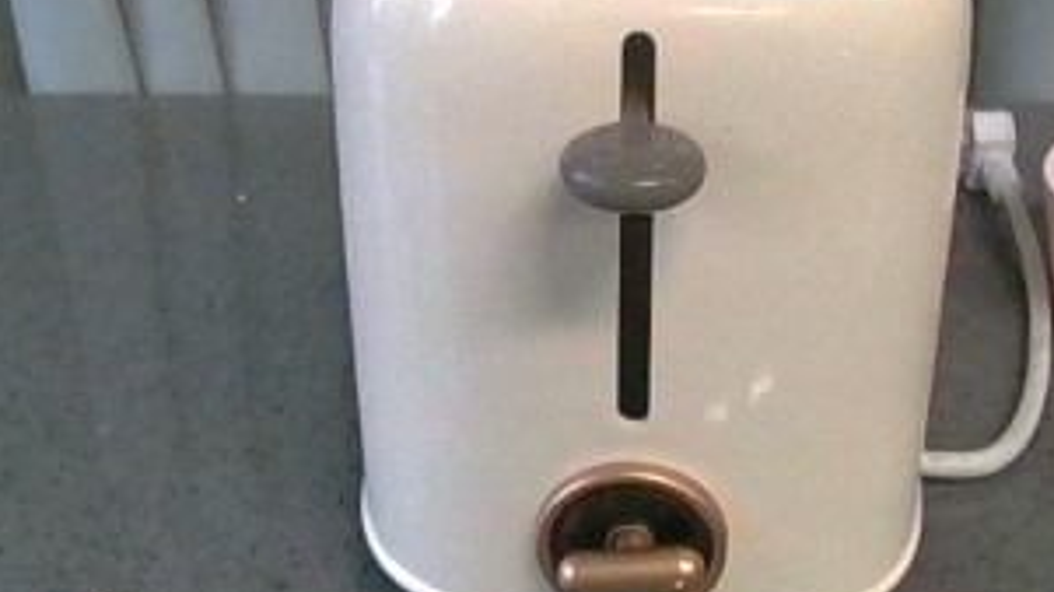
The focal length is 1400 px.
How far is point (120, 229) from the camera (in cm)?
50.7
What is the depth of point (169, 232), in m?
0.50
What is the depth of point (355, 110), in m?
0.26
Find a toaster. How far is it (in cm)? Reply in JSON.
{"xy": [649, 117], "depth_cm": 24.2}
